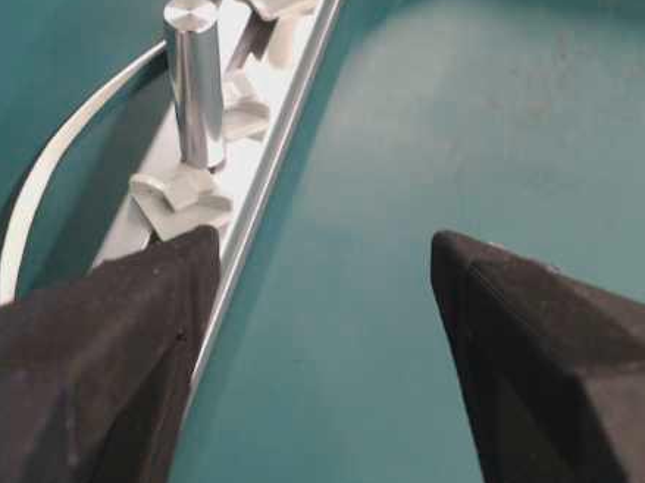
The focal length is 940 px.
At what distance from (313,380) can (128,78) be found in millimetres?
109

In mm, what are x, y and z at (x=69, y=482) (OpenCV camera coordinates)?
(-24, 23, 87)

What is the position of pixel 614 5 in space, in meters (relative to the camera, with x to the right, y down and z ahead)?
(0.095, -0.077, 0.304)

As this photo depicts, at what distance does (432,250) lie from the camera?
0.16m

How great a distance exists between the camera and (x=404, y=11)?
0.973 feet

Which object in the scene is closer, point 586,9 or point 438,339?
point 438,339

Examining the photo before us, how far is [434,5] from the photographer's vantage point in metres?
0.30

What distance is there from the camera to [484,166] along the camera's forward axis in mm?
267

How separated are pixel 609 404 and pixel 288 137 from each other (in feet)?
0.59

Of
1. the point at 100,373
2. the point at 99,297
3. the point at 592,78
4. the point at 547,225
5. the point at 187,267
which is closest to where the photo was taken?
the point at 100,373

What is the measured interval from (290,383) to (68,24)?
137 millimetres

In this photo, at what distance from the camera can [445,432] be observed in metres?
0.22

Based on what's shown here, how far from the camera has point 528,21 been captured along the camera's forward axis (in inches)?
11.71

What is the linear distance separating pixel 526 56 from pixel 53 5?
0.15m

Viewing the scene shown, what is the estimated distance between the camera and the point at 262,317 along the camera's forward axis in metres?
0.24

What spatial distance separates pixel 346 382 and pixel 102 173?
90 mm

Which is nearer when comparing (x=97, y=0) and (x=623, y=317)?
(x=623, y=317)

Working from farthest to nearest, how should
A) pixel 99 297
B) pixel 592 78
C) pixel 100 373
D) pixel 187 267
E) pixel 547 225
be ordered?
pixel 592 78 > pixel 547 225 > pixel 187 267 > pixel 99 297 > pixel 100 373

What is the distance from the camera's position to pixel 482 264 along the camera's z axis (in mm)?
139

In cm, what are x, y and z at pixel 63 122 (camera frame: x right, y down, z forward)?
(-7.4, -3.4, 26.5)

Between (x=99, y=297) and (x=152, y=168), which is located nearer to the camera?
(x=99, y=297)

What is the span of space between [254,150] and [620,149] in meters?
0.11

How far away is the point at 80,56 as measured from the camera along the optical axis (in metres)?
0.28
